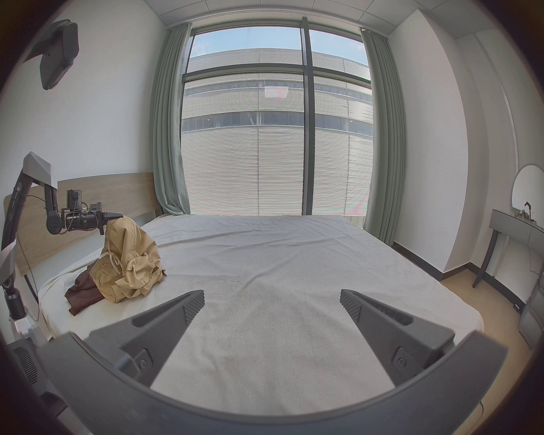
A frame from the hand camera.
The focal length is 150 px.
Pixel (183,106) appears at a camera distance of 125.0 cm.
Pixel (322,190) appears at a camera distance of 148.0 cm.
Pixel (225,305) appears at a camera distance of 41.1 cm.
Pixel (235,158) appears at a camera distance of 144.9 cm.
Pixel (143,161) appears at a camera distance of 112.2 cm.
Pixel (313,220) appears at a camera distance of 130.4 cm.
